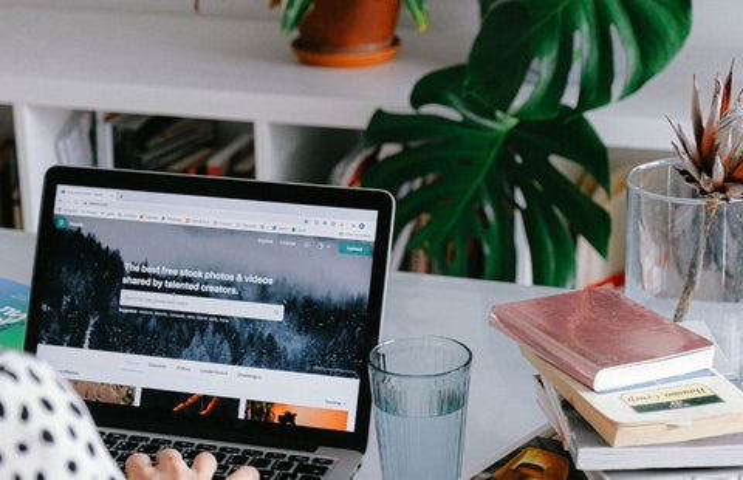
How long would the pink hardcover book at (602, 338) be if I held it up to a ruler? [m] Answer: 0.170 m
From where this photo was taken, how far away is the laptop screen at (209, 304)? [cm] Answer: 150.8 cm
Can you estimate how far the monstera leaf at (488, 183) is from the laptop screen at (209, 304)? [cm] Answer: 85.4 cm
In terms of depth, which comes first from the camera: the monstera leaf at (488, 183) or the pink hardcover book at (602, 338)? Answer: the pink hardcover book
